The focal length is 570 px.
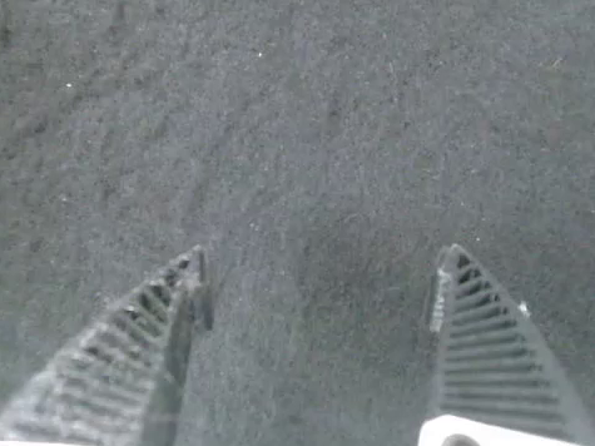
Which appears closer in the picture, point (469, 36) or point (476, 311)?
point (476, 311)

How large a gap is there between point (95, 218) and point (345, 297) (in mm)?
78

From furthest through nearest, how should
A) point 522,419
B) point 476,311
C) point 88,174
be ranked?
point 88,174 > point 476,311 > point 522,419

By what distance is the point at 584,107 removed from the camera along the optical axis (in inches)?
7.10

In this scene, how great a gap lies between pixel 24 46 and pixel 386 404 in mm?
154

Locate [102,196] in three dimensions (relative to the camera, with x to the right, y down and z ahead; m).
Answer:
(-0.059, -0.008, 0.169)

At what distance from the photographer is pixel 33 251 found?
0.166 metres

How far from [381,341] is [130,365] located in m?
0.094

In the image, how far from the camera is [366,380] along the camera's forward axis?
0.559 feet

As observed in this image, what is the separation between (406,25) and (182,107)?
75mm

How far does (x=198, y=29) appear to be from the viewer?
6.85 inches

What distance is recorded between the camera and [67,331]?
0.166 meters

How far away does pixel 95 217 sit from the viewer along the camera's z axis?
0.552 ft

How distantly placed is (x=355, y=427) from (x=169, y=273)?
3.24 inches

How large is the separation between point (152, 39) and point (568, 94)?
0.130m

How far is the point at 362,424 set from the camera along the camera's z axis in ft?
0.556

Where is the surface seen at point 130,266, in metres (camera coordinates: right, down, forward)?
(-0.050, 0.013, 0.168)

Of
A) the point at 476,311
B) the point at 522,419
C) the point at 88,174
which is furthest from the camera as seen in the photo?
the point at 88,174

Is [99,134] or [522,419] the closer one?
[522,419]

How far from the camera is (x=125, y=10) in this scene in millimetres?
173

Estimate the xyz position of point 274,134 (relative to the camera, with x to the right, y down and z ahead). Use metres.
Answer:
(-0.007, -0.027, 0.173)

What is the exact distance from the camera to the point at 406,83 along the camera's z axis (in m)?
0.177

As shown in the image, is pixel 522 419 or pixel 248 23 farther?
pixel 248 23
